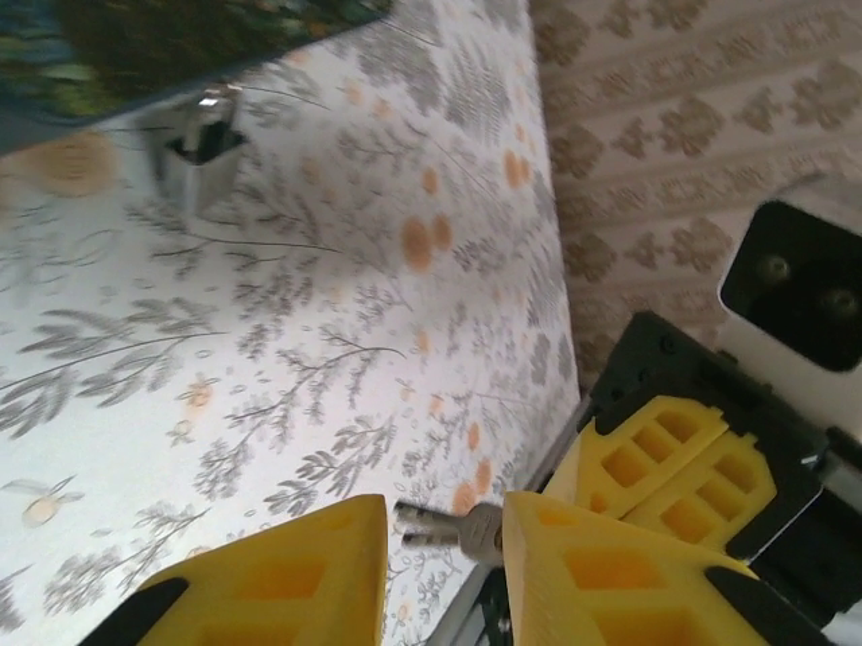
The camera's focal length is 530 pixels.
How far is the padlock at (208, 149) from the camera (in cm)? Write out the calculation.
True span ≈ 2.6 cm
Endpoints: (174, 139), (241, 159)
Span in the image = √((241 − 174)² + (159 − 139)²) = 70 px
Depth = focal length × true span / span in the image = 530 × 2.6 / 70 = 19.7 cm
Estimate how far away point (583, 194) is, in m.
0.696
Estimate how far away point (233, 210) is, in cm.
23.3
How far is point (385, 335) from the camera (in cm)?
32.9
